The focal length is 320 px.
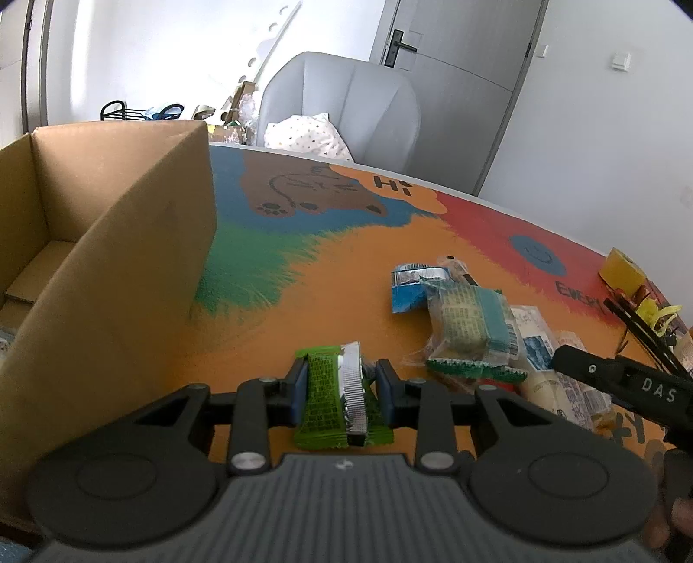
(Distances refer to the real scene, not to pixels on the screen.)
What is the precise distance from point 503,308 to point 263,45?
1818 mm

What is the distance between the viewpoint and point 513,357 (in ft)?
0.505

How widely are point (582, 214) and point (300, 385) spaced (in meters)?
1.230

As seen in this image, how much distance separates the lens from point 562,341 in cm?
20.4

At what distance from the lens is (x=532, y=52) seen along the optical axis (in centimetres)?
120.9

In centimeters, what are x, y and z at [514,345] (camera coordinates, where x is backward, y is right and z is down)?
(-15.6, 9.3, 3.1)

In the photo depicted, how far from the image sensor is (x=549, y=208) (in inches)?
44.47

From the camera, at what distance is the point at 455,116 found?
1581 mm

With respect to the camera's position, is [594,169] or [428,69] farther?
[428,69]

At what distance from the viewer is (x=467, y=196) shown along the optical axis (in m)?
0.466

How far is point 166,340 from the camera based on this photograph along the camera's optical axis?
11.9cm

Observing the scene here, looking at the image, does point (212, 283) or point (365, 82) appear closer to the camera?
point (212, 283)

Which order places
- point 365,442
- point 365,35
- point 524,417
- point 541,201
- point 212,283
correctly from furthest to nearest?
point 365,35 → point 541,201 → point 212,283 → point 365,442 → point 524,417

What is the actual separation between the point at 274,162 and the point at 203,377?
31.8 centimetres

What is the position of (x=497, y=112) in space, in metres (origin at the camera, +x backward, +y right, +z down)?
(-1.519, 0.901, -1.032)

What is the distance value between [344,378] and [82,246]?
0.110 metres

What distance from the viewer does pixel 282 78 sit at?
2.560 ft
